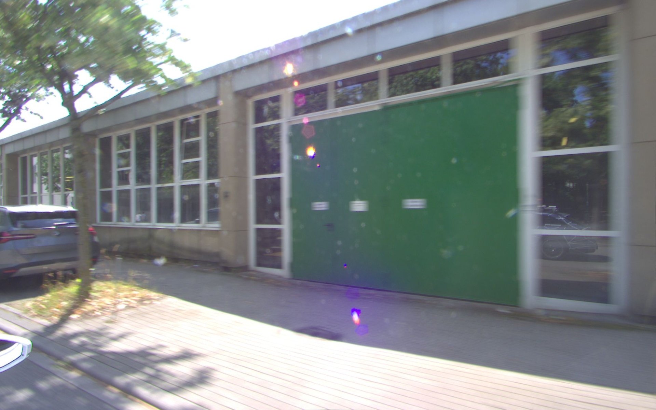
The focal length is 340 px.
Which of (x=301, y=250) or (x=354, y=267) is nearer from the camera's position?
(x=354, y=267)

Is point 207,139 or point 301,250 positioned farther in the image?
point 207,139

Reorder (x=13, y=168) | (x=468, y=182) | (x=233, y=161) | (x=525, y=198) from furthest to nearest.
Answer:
1. (x=13, y=168)
2. (x=233, y=161)
3. (x=468, y=182)
4. (x=525, y=198)

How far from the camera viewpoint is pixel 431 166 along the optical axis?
235 inches

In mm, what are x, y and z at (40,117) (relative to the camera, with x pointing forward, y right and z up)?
(10470, -8982, 2827)

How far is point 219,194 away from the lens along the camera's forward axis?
379 inches

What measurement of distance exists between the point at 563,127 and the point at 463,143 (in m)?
16.7

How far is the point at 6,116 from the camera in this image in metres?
9.96

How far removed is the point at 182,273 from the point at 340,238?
3948 mm

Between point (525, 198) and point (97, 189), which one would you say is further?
point (97, 189)

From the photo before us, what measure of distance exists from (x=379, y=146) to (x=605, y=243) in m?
3.86

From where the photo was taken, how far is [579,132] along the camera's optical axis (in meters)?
19.2

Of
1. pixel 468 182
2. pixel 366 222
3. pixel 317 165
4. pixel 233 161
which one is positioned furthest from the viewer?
pixel 233 161

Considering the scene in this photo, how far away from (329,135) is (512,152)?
3.43m

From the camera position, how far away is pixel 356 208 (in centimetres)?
678

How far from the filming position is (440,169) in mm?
5887

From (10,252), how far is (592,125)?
24053 millimetres

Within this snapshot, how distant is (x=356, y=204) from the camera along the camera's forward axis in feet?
22.1

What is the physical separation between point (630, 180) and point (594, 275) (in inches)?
53.3

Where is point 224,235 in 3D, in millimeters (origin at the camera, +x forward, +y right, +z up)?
(8035, -2483, -557)

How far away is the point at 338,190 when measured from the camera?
6976 millimetres

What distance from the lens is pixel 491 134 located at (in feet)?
18.0

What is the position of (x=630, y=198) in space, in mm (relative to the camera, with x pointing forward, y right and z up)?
(4506, 4055, 164)
